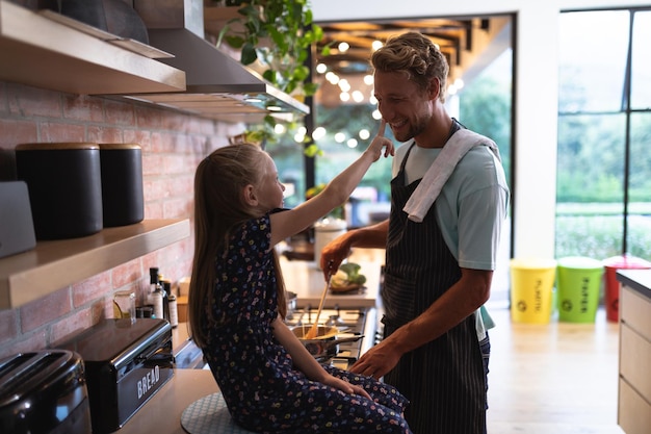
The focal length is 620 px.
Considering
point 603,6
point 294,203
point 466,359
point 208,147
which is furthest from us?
point 294,203

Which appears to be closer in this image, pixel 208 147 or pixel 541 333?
pixel 208 147

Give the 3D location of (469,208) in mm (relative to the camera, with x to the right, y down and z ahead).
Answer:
(363, -21, 1559)

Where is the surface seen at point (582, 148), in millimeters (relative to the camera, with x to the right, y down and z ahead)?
(2230, -595, 5355)

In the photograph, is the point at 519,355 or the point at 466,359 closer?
the point at 466,359

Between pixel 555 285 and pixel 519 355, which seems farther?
pixel 555 285

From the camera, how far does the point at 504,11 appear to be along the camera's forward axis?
5051 mm

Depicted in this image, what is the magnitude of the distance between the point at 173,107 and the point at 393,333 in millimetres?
1275

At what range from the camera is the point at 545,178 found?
5.12 metres

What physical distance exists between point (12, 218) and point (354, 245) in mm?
1203

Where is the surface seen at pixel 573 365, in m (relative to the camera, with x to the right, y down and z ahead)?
(1.62, 0.97, 4.03)

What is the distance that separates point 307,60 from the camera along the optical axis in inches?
217

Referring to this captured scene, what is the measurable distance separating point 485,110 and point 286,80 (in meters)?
2.87

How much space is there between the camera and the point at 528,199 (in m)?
5.15

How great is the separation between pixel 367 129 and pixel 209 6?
10.6 feet

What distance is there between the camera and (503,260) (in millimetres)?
5797

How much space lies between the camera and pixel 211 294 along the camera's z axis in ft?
4.35

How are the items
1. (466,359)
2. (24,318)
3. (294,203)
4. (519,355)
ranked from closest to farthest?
1. (24,318)
2. (466,359)
3. (519,355)
4. (294,203)

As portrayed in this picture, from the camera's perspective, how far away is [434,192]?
1609 millimetres

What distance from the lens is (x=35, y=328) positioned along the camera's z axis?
1400mm

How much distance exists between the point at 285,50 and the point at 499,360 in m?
2.55

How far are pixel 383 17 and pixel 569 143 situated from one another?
1941mm

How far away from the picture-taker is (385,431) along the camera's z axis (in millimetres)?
1275
